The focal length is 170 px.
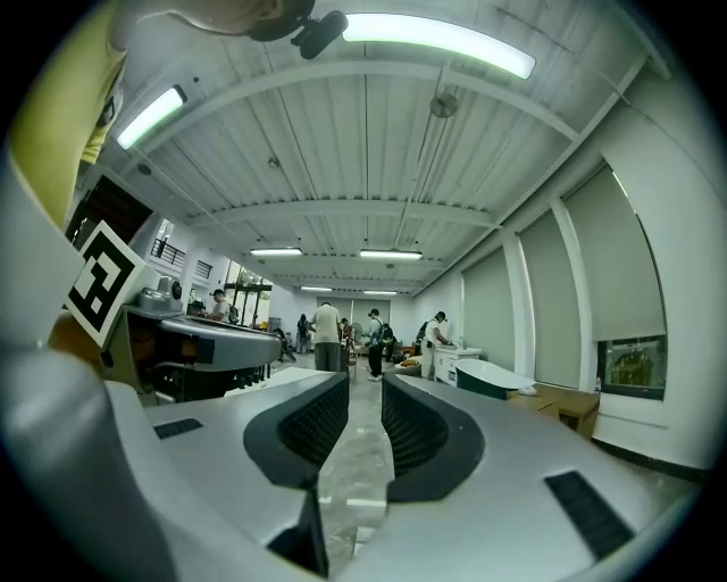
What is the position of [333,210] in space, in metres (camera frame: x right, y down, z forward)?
(-0.453, -1.140, 2.299)

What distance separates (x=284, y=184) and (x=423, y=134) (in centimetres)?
182.3

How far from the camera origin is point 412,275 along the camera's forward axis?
4.805m

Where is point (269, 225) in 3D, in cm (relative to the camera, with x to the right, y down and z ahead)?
(-182.4, -125.1, 293.6)

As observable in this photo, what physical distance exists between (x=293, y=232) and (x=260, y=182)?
132.3 centimetres

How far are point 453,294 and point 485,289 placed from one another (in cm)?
111.3

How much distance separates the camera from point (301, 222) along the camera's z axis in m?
2.861

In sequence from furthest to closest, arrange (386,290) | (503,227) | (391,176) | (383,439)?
(386,290)
(503,227)
(391,176)
(383,439)

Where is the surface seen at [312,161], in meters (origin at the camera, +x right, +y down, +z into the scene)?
(-0.611, -1.508, 1.693)

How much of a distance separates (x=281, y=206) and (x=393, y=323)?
422.9 cm

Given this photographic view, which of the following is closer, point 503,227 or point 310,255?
point 503,227

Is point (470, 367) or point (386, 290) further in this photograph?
point (386, 290)

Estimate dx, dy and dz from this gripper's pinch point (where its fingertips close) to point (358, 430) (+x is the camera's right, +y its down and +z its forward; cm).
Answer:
(-6.7, 145.6, 146.3)

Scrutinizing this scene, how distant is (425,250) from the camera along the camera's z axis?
372.0 centimetres

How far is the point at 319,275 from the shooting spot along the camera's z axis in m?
4.857

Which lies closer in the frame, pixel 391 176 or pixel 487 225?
pixel 391 176

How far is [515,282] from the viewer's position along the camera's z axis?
2037mm

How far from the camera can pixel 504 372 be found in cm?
186.0

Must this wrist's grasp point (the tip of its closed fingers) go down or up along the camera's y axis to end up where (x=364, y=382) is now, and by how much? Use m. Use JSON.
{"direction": "down", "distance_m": 1.859}

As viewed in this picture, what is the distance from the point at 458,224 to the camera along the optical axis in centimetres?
266.1

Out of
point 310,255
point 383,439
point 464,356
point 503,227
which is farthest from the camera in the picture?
point 310,255

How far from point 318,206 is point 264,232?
5.473 ft

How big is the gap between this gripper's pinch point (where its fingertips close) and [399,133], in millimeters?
2040

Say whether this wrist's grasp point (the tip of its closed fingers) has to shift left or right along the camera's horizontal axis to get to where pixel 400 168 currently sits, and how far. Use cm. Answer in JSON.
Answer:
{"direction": "right", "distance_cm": 42.0}

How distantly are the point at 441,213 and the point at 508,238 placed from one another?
1162mm

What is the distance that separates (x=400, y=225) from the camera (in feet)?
8.201

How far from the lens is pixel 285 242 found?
11.851 feet
